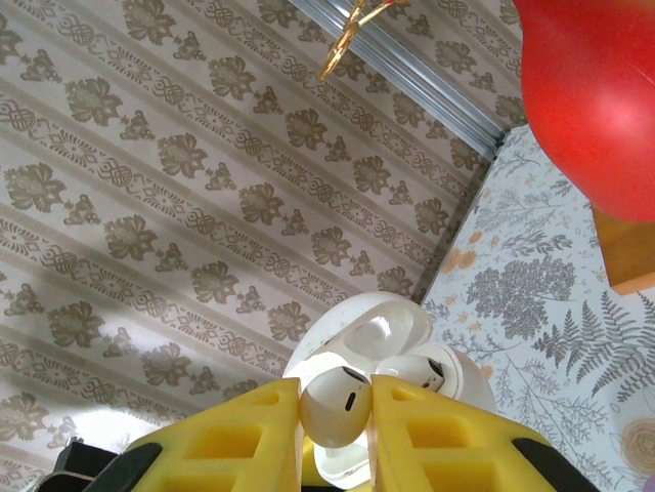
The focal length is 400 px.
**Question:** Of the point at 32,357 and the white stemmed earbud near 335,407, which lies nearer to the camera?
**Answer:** The white stemmed earbud near 335,407 is nearer the lens.

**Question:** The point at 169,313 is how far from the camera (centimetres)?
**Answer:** Roughly 60 cm from the viewpoint.

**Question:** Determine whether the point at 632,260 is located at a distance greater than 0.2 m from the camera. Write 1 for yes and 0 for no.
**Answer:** 1

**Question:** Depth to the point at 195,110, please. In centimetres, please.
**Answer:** 60 cm or so.

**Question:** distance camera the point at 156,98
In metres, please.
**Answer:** The camera is 0.58 m from the point at 156,98.

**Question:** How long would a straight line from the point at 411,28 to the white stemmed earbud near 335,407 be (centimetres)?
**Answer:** Close to 66 cm.

